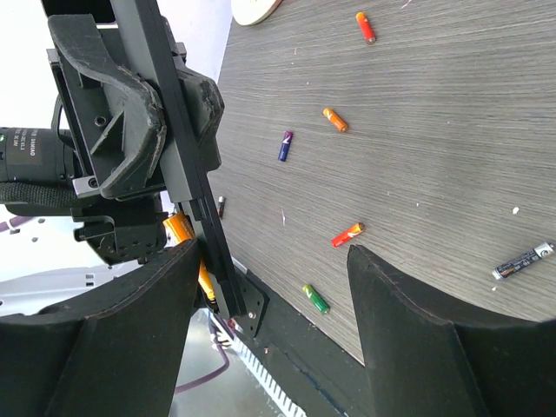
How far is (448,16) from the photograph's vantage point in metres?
0.31

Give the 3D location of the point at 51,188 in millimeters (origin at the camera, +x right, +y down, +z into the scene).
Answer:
(-167, -14, 246)

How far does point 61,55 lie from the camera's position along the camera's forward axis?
7.00 inches

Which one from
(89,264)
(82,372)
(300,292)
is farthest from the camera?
(300,292)

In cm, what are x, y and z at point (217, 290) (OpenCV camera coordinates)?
(-2.6, 3.5, 14.6)

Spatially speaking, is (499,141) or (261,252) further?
(261,252)

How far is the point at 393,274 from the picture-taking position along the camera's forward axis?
10.4 centimetres

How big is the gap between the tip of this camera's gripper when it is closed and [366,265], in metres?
0.04

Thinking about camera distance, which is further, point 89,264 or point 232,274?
point 89,264

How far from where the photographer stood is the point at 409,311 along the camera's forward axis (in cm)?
8.0

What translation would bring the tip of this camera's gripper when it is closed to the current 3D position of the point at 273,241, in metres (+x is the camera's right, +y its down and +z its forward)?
(-0.006, 0.030, 0.338)

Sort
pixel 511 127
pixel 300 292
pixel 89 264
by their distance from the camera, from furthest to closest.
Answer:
pixel 300 292 → pixel 89 264 → pixel 511 127

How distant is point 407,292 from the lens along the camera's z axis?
91 mm

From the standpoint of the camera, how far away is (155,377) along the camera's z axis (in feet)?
0.32

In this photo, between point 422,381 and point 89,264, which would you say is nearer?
point 422,381

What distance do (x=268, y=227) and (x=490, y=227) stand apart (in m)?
0.29

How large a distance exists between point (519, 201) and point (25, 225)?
40.5 cm

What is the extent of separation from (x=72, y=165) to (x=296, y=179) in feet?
0.91

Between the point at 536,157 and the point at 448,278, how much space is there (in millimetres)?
114

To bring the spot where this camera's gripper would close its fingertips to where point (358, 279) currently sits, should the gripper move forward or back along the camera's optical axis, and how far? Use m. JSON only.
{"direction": "back", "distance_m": 0.019}

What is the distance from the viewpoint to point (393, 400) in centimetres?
9.1

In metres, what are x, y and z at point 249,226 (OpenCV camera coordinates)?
(-0.047, 0.029, 0.539)

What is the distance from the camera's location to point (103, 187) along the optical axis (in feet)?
0.54

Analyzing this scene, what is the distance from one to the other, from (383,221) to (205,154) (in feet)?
0.76

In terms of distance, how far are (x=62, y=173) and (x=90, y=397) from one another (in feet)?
0.71

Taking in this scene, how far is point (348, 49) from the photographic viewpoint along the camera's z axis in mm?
408

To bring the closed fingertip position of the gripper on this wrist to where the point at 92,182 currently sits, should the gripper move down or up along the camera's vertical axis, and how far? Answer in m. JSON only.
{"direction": "up", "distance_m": 0.032}
